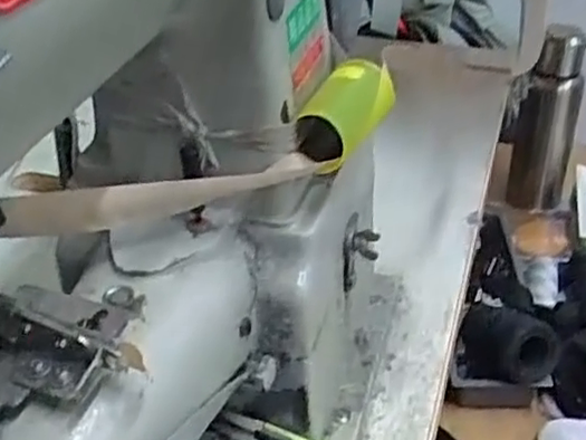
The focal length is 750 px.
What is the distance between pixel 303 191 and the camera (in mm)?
444

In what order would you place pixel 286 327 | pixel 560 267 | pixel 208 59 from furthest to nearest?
pixel 560 267
pixel 286 327
pixel 208 59

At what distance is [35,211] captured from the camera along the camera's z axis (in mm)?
381

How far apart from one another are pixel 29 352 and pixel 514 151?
851mm

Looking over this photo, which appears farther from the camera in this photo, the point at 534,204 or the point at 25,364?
the point at 534,204

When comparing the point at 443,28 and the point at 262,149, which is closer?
the point at 262,149

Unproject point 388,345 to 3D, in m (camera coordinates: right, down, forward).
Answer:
(0.074, 0.097, 0.579)

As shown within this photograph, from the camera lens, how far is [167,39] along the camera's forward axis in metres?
0.365

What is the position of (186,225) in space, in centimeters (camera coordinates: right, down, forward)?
(-5.9, 0.3, 41.9)

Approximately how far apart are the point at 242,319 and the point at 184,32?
0.159 metres

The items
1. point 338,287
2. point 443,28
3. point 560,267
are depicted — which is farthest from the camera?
point 443,28

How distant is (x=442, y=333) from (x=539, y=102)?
0.517 metres

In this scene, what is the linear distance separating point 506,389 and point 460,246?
0.204 m

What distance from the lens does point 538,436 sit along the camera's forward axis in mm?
787

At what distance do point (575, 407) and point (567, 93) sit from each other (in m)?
0.434

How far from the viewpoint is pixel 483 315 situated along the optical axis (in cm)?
85.1

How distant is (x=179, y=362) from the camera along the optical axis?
383 millimetres

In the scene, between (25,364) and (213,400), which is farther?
(213,400)

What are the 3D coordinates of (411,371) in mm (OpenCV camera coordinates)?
(89, 114, 566)

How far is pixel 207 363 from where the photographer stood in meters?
0.401

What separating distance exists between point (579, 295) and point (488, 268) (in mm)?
117

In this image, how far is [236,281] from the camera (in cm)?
42.2

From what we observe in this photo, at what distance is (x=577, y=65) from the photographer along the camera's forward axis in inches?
39.54
